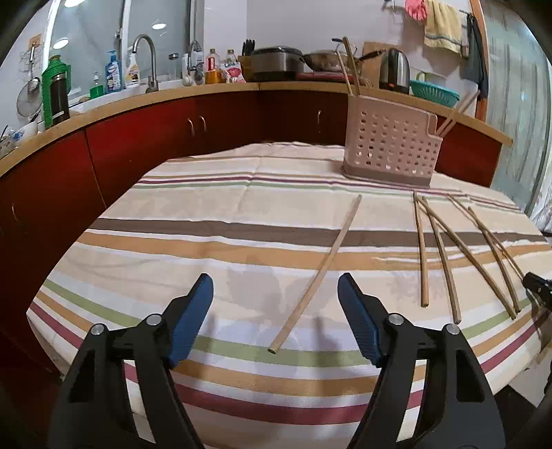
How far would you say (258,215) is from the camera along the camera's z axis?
259mm

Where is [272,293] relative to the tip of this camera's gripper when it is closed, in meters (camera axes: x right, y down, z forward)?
(-0.004, 0.022, 0.036)

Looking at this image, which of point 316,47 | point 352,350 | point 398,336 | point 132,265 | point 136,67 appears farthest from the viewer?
point 316,47

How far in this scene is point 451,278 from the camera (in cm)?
16.1

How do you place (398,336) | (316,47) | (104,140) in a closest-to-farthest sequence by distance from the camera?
(398,336)
(104,140)
(316,47)

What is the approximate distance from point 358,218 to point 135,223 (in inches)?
11.57

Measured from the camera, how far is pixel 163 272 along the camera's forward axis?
180 millimetres

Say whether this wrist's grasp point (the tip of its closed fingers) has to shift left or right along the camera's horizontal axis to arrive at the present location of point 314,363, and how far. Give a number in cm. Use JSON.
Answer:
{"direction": "right", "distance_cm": 2.5}

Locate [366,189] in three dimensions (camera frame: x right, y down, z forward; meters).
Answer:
(0.144, -0.054, 0.317)

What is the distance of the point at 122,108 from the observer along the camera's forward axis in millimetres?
422

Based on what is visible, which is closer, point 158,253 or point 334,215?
point 158,253

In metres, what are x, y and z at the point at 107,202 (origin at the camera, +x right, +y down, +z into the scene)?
(-0.522, -0.064, 0.504)

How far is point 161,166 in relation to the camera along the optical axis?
41.6 cm

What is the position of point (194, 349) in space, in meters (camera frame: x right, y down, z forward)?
(-0.058, 0.089, 0.123)

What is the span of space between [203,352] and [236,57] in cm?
146.6

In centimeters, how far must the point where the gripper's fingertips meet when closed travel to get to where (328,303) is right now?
5.7

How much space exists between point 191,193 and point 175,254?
0.136 m

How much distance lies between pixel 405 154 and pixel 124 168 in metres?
0.723

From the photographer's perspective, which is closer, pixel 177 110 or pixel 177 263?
pixel 177 263

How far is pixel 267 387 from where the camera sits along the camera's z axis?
0.104 m

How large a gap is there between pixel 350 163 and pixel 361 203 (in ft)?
0.312

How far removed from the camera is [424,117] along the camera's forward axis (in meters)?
0.256

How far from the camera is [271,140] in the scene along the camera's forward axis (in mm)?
997

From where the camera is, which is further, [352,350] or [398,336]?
[352,350]

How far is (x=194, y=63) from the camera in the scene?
94.9 cm

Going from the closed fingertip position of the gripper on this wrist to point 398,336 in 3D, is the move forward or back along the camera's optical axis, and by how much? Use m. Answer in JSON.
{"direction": "back", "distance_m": 0.070}

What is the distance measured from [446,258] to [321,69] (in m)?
1.028
